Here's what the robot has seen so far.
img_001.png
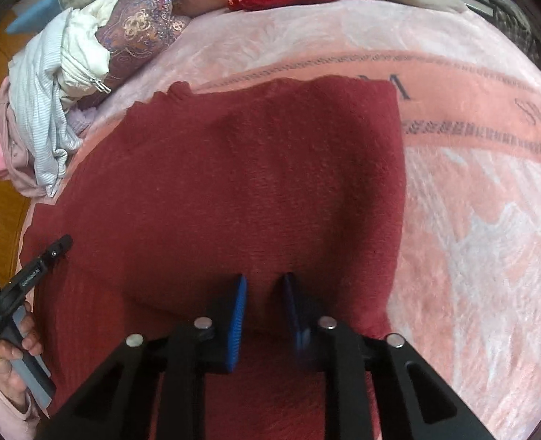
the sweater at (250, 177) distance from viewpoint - 14.1 centimeters.
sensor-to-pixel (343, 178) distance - 11.3 centimeters.
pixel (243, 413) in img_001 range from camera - 9.5 centimeters.
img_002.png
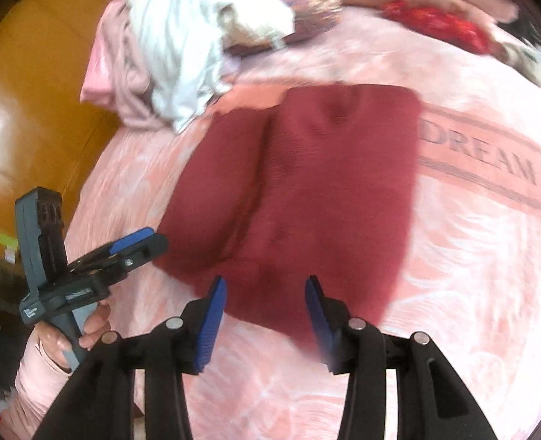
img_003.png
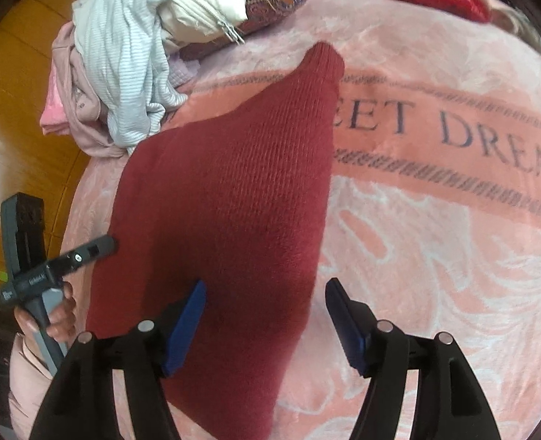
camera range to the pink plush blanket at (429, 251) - 12.7 centimeters.
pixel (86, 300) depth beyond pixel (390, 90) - 13.1 centimeters.
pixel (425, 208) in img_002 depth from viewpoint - 20.0 centimeters.
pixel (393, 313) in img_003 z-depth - 12.7 centimeters.
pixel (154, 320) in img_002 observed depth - 27.9 centimeters.
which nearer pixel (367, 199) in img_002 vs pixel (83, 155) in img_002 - Pixel (367, 199) in img_002.
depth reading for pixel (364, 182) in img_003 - 16.3 centimeters.
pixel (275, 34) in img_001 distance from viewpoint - 25.0 centimeters.
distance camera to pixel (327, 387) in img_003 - 12.8 centimeters.
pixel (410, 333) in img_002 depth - 16.5 centimeters.
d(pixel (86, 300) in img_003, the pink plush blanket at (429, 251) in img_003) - 52.1 centimeters.
